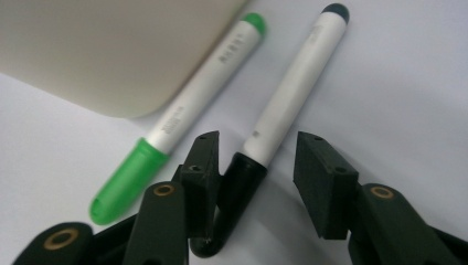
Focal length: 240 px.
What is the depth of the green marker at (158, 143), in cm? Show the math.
True size ≈ 13.6 cm
Endpoints: (96, 223), (259, 15)
Size in the image = √((259 − 96)² + (223 − 15)²) = 264 px
Distance from the camera = focal length × true size / size in the image = 240 × 13.6 / 264 = 12.4 cm
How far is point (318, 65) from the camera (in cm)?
12.0
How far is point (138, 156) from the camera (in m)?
0.120
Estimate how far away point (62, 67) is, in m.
0.084
